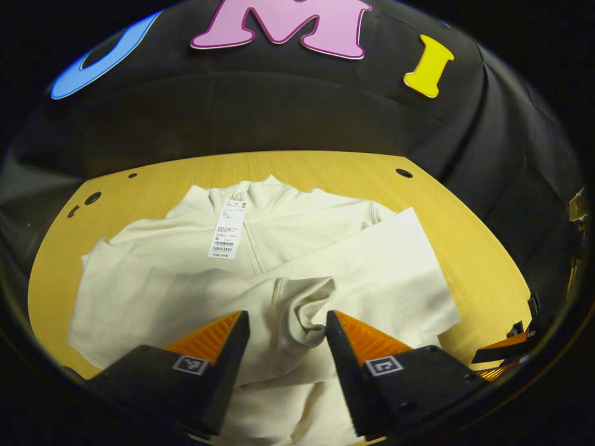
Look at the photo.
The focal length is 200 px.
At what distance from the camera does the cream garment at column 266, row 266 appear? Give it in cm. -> Approx. 22.0 centimetres.
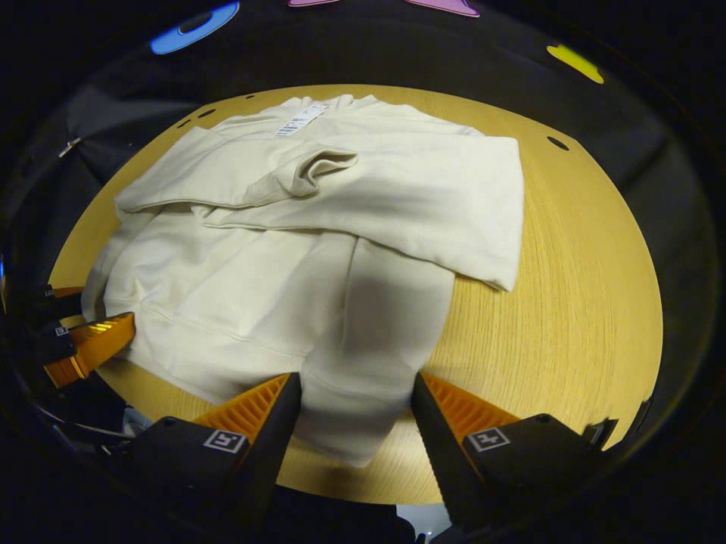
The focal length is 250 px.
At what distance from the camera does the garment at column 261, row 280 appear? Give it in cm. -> Approx. 15.5 centimetres.
